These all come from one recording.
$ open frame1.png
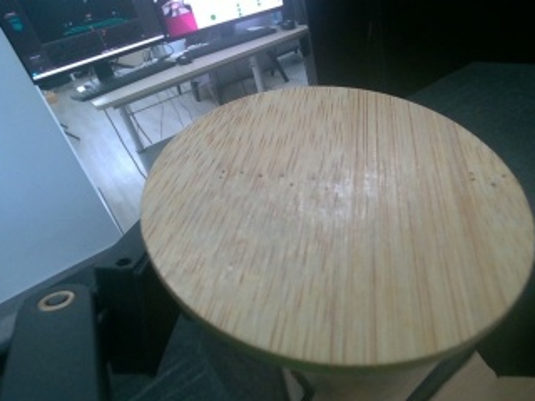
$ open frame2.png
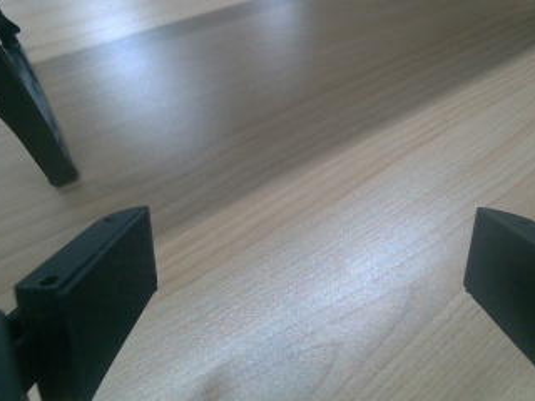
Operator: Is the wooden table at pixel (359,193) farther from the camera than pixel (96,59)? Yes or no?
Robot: no
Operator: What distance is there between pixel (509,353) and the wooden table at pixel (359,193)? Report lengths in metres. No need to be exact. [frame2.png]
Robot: Looks like 0.1 m.
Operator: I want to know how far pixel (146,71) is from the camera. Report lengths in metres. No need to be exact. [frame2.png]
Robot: Somewhere near 0.3 m.
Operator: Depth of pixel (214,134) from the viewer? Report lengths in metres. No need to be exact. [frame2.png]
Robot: 0.2 m or so.
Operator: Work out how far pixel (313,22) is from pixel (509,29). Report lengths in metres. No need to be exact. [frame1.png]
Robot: ~0.7 m
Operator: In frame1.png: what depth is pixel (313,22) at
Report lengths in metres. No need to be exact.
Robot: Looks like 1.5 m.
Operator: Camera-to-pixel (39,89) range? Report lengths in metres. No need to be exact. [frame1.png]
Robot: That's 1.4 m.
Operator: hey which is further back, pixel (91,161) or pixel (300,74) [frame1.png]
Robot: That's pixel (300,74).
